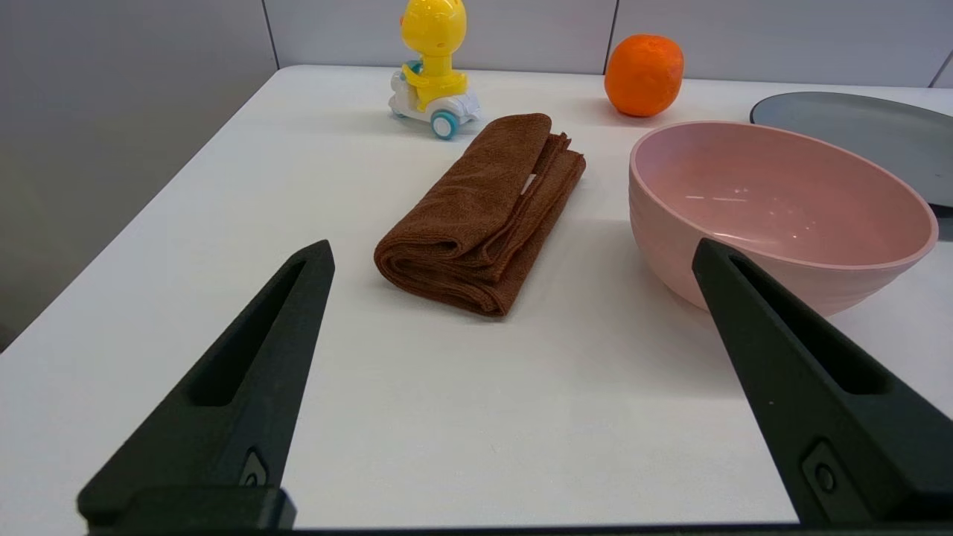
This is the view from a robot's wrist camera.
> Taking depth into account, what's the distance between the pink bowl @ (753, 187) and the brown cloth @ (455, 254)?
Straight line: 20.8 centimetres.
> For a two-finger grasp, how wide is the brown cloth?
About 8.2 centimetres across.
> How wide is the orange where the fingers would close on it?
Approximately 7.1 centimetres.
